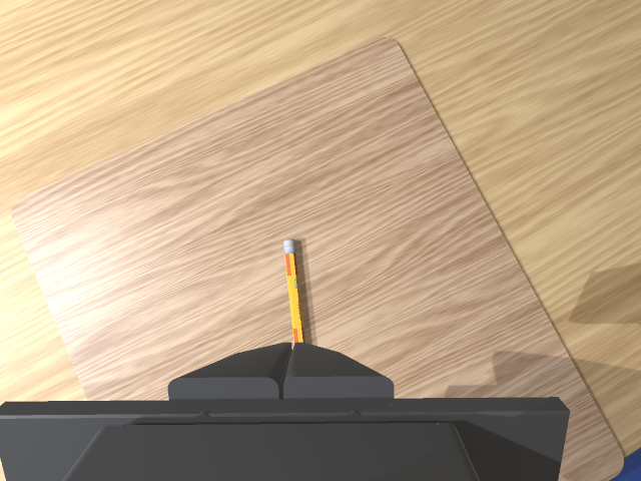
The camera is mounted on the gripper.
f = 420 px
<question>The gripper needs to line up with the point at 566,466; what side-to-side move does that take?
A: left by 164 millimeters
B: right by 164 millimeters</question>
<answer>B</answer>
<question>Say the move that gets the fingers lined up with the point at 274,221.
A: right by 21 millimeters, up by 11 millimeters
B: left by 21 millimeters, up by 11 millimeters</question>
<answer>B</answer>
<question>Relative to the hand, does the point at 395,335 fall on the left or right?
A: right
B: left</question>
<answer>A</answer>
